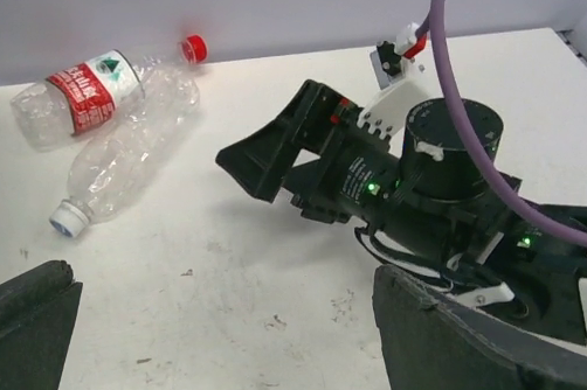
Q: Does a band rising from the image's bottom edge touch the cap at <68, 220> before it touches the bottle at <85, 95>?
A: yes
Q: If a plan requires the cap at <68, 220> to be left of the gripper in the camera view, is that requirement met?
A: yes
